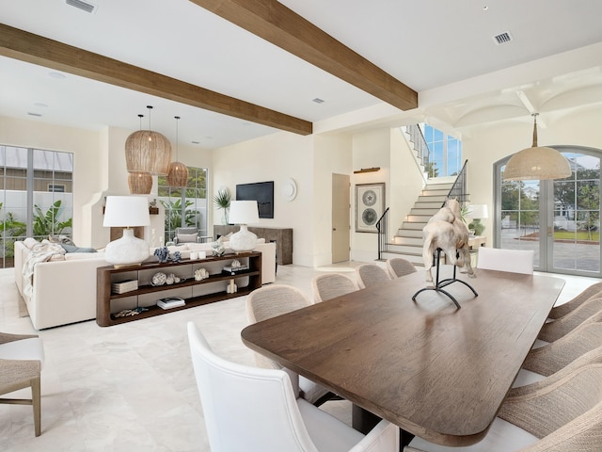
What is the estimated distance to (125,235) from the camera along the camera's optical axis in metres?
3.62

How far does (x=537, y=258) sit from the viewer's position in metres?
6.88

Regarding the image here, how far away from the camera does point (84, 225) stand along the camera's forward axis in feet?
24.7

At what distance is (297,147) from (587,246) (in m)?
6.12

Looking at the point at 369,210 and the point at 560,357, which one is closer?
the point at 560,357

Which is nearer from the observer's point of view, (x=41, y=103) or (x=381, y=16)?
(x=381, y=16)

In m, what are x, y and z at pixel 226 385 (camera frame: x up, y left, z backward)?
(-0.38, 0.18, -0.77)

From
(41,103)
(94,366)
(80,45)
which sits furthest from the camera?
(41,103)

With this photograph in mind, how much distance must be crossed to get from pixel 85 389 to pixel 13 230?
6.67 meters

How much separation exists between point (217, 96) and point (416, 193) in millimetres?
5784

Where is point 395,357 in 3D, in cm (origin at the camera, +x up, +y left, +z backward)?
(-47, -34, -117)

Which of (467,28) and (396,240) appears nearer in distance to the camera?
(467,28)

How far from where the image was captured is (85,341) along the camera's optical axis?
3055 millimetres

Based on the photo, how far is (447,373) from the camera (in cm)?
105

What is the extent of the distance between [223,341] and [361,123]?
480cm

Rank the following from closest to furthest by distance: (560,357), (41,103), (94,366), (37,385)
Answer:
(560,357) → (37,385) → (94,366) → (41,103)

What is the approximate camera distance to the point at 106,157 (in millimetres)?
7453

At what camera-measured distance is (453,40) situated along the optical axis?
12.2 feet

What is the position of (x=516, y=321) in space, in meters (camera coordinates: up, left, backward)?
(-0.45, -1.02, -1.55)

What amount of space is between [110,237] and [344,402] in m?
7.10

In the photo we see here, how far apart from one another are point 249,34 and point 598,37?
3.85m

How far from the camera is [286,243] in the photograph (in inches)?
299

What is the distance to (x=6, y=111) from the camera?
6410mm
